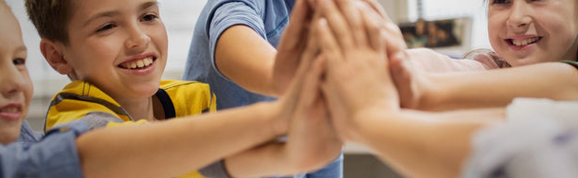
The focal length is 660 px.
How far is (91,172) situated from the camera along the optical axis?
0.56 m

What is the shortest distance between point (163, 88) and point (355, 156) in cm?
107

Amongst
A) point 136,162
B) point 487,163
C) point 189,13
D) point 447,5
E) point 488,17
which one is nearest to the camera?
point 487,163

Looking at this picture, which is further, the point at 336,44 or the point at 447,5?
the point at 447,5

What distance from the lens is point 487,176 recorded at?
0.37m

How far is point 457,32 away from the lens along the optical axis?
76.1 inches

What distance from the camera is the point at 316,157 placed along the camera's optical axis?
0.62 m

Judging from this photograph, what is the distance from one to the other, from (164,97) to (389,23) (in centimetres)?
32

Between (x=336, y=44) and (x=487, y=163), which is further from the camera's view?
(x=336, y=44)

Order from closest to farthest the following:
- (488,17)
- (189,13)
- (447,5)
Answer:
(488,17) < (189,13) < (447,5)

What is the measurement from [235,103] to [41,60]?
0.53 metres

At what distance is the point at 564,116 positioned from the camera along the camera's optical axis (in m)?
0.52

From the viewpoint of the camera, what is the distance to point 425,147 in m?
0.44

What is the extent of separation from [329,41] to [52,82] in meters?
1.07

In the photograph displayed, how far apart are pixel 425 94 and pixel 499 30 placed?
0.27 m

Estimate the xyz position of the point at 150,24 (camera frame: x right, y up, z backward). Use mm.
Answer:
(-166, 78, -811)

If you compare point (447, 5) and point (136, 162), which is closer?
point (136, 162)

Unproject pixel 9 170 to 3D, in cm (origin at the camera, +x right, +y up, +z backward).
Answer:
(-22, -6, -54)

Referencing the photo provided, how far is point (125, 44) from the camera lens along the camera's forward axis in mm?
782

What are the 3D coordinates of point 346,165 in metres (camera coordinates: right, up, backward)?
(0.17, -0.22, -1.91)

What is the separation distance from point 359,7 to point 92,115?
11.9 inches

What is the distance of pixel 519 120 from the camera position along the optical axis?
1.31 ft

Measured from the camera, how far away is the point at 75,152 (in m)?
0.55
